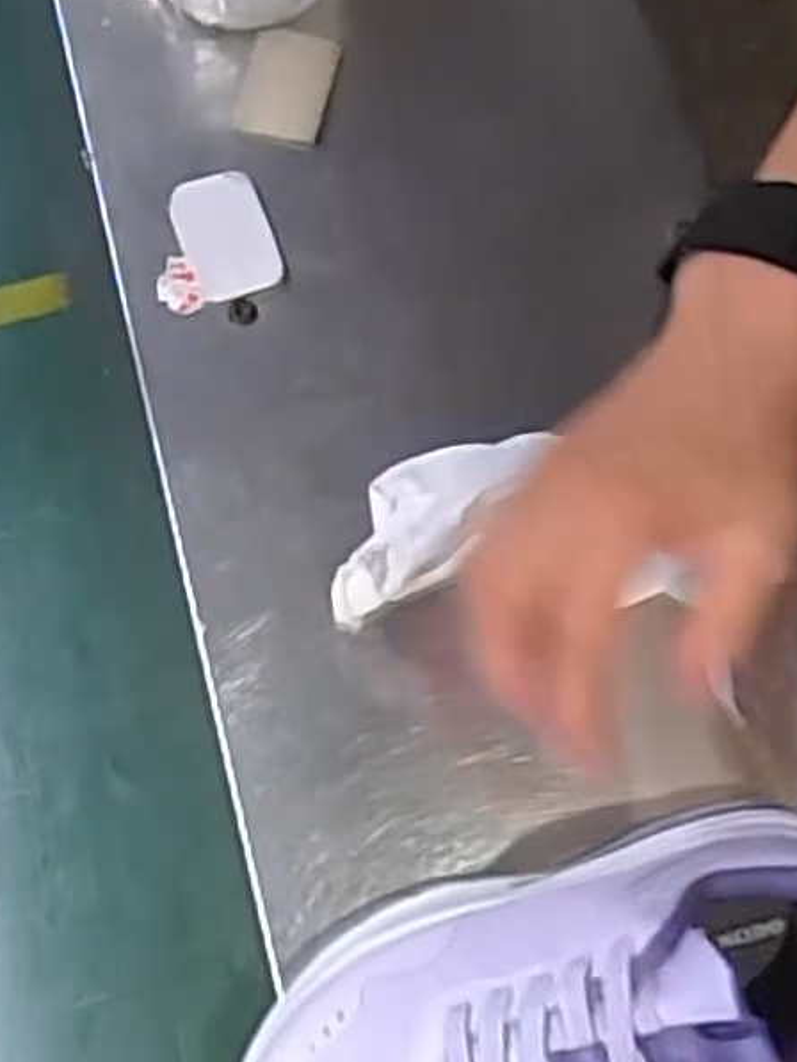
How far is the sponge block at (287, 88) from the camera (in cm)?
55.0
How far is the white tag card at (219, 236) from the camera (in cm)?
52.8
